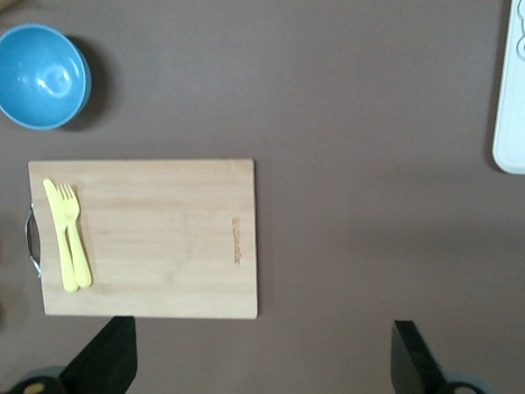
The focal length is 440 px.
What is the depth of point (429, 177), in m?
0.620
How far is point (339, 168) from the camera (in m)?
0.623
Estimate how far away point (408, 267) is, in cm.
64.1
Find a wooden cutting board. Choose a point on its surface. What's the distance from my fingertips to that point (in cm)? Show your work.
Where the fingertips would meet: pixel (264, 344), depth: about 16.4 cm
Wooden cutting board: pixel (167, 226), depth: about 63.2 cm
Forward = object depth - fingertip depth = 63.2 - 16.4 = 46.8 cm
Right of the fingertips: about -17.0 cm
Down from the fingertips: about 0.5 cm
Distance = sqrt(forward^2 + right^2 + down^2) = sqrt(46.8^2 + (-17.0)^2 + 0.5^2) = 49.8 cm
